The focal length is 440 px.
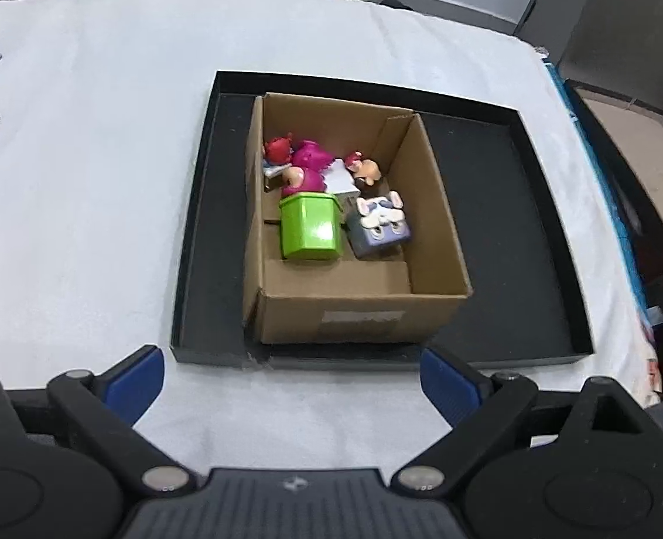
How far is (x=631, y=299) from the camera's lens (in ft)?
1.546

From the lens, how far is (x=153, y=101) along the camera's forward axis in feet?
1.580

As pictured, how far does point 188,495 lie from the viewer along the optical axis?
56 mm

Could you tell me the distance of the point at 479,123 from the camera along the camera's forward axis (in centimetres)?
56.9

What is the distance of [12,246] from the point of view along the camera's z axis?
1.183 feet

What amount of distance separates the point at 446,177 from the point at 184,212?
0.304 metres

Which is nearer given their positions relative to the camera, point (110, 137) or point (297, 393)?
point (297, 393)

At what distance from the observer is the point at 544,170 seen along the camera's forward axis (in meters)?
0.555

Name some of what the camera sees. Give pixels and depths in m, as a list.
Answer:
- green block (308, 227): 0.363 m
- cardboard box (351, 307): 0.298 m

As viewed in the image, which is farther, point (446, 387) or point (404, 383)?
point (404, 383)

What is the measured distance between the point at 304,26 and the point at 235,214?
0.372 m

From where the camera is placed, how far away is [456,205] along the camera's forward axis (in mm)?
489

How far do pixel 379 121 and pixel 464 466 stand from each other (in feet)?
1.258

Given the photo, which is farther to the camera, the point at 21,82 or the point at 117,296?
the point at 21,82

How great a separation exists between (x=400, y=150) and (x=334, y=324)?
20.6cm

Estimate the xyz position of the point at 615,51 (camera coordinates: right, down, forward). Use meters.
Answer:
(0.647, -0.468, 0.732)

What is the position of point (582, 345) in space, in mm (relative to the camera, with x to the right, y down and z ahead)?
(276, 85, 418)

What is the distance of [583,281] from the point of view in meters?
0.475
